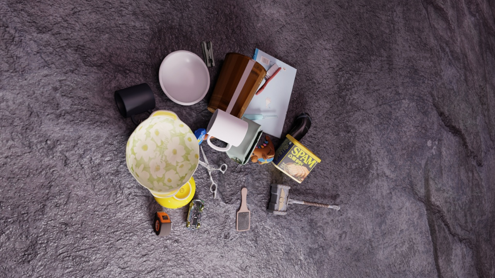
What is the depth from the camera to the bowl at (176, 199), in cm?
96.2
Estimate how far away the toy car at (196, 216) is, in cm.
101.2
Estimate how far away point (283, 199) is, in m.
1.216
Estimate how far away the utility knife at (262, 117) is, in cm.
112.6
